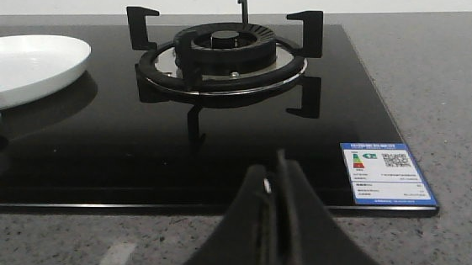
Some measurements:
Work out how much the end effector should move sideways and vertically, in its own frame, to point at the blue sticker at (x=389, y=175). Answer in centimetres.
right 7.3 cm; down 7.6 cm
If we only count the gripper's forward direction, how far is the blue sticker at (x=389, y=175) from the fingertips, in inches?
roughly 5.0 in
